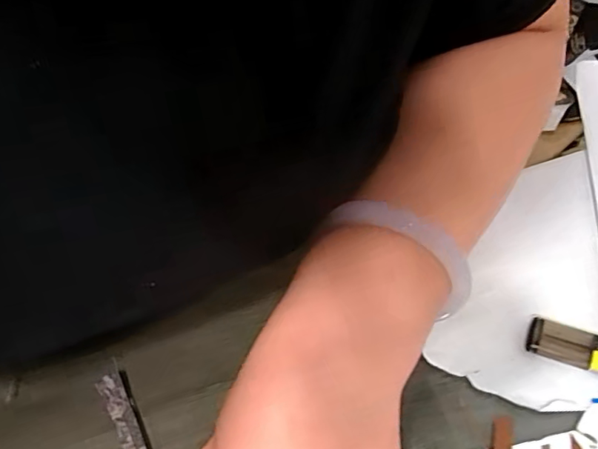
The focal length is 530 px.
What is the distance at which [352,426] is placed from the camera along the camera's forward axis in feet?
0.697

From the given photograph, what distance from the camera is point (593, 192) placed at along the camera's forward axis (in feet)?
1.120

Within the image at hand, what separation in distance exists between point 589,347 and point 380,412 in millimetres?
144

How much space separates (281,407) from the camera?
0.708 feet

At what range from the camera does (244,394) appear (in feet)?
0.745

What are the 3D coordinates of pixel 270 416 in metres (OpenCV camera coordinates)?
(-0.011, 0.080, 0.216)

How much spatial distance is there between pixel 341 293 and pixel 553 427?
0.149m

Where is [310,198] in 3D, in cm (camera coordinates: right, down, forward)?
(0.9, -1.4, 34.0)

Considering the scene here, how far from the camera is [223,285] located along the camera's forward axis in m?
0.347

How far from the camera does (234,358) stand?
321 mm

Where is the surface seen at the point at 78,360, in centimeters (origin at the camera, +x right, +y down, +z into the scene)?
(-12.4, 8.1, 32.4)

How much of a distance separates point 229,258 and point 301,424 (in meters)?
0.160

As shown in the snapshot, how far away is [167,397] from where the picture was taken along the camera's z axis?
0.312m

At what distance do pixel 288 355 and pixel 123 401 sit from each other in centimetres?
13.1

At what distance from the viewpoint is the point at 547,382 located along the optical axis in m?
0.274

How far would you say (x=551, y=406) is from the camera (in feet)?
0.878
